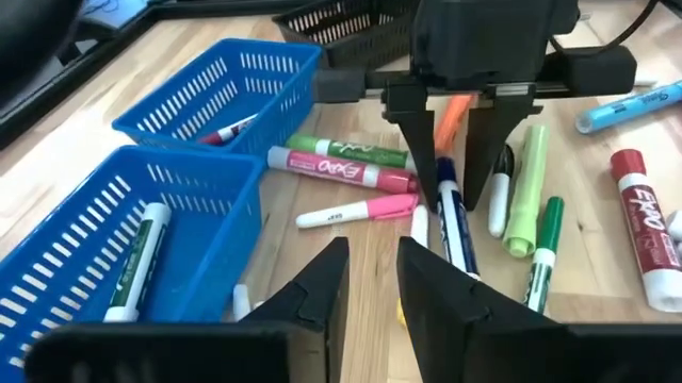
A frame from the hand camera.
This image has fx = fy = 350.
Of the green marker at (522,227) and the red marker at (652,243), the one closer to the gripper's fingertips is the green marker.
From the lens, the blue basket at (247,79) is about 363mm away.
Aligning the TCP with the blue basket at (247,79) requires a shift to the left.
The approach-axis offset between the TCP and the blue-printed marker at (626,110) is 186mm.
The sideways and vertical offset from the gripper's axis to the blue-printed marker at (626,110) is 217mm right and 26mm up.
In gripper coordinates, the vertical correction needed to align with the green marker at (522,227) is 35mm down.
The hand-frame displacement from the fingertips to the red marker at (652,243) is 166mm right, 37mm down and 78mm forward.
